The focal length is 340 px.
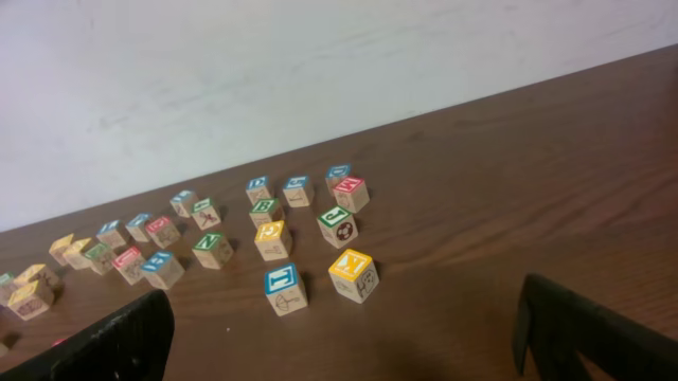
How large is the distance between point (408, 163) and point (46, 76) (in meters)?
0.60

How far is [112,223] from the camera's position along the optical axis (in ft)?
1.69

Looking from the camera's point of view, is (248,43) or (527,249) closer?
(527,249)

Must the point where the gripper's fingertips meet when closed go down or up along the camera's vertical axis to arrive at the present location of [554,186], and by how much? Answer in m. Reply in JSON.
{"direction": "up", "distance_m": 0.037}

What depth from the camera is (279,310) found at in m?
0.32

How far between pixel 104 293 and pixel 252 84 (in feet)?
1.21

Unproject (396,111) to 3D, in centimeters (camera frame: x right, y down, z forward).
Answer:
(10.7, -13.6, 60.3)

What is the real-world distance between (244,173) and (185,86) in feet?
0.56

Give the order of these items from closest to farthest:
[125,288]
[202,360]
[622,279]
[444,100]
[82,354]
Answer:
[82,354]
[622,279]
[202,360]
[125,288]
[444,100]

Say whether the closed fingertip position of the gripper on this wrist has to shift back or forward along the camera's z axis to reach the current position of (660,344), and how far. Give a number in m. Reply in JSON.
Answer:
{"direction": "back", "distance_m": 0.037}

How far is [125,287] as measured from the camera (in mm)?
424

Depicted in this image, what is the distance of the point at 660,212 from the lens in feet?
0.97

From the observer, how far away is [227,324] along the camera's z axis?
1.076 ft

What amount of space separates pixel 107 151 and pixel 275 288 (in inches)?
20.07

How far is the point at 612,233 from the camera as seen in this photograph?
29.3 centimetres

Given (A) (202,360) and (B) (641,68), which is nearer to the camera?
(A) (202,360)

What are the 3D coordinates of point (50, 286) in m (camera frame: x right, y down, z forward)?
(-0.393, 0.134, 0.468)

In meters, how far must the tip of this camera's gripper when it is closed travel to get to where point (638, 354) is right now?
0.06

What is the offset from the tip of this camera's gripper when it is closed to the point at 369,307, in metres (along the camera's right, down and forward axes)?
(0.029, 0.068, 0.204)

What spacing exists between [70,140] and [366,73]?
53.9cm

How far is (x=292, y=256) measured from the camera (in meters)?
0.38

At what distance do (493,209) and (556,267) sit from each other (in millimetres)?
91

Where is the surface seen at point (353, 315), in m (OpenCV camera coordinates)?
(0.015, 0.110, 0.296)

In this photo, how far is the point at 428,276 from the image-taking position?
0.31 m

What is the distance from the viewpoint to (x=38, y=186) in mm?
661

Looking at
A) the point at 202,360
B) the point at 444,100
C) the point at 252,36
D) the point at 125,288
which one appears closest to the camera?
the point at 202,360

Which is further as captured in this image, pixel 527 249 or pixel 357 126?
pixel 357 126
